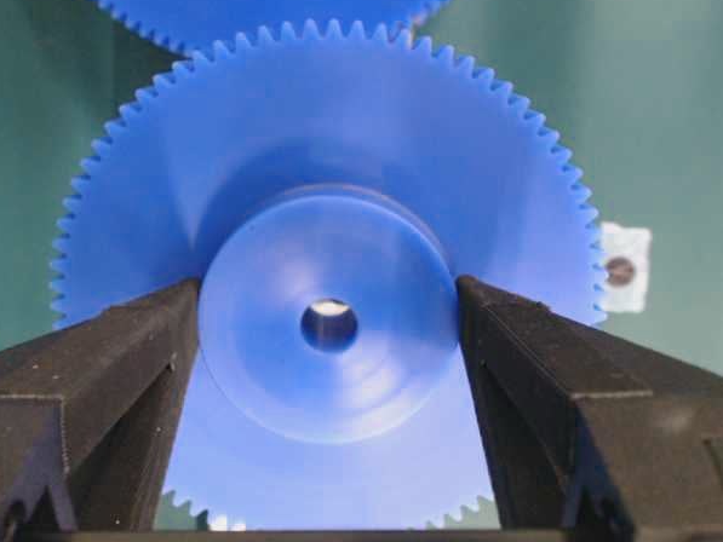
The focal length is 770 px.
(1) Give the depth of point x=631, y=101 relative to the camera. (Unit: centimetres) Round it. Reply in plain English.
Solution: The distance between the lens and point x=631, y=101 is 27 centimetres.
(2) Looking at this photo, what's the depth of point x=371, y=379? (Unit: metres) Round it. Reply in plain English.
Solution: Relative to the camera, point x=371, y=379 sits at a depth of 0.16 metres.
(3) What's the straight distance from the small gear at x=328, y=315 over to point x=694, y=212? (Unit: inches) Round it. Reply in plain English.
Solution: A string stretched from the small gear at x=328, y=315 to point x=694, y=212 would measure 7 inches.
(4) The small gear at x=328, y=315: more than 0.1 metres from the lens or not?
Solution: yes
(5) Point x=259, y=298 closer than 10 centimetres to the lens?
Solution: no
